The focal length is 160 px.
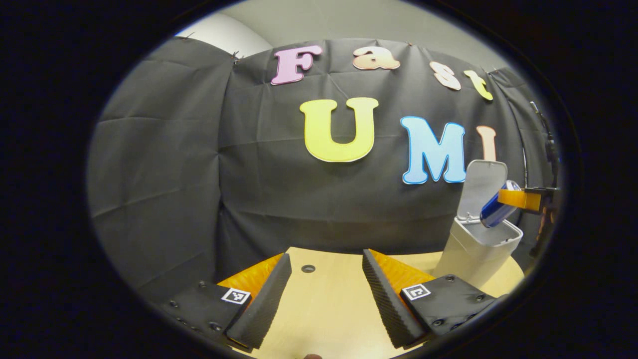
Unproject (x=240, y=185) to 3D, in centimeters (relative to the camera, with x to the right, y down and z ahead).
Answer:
(-43.7, 1.8, 80.6)

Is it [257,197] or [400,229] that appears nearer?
[400,229]

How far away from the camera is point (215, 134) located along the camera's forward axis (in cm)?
78.9

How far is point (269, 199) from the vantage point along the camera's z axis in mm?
779

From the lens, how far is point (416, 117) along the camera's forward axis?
593 mm

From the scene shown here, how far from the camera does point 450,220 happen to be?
0.615 m

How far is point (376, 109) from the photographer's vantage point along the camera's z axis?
2.131 feet

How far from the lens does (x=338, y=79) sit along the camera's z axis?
66.4 cm

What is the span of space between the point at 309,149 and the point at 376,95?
456 millimetres

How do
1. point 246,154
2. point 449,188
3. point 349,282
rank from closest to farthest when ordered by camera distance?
point 349,282
point 449,188
point 246,154

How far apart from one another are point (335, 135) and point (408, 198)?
0.473 m

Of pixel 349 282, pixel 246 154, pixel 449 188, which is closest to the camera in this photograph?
pixel 349 282

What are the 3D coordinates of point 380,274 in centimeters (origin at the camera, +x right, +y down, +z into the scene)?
(4.6, 7.9, 9.5)

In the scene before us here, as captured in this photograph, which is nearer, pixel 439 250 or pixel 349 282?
pixel 349 282

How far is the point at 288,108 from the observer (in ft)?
2.357

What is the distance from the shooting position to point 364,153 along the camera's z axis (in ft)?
2.214

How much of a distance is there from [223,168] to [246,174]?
0.182 meters

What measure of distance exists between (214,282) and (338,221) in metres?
0.975

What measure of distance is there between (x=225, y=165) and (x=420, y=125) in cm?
106.1

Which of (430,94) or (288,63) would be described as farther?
(288,63)

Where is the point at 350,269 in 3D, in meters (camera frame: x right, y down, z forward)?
(0.137, 0.431, 0.600)

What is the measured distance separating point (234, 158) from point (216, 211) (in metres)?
0.386

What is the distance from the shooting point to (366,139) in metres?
0.666
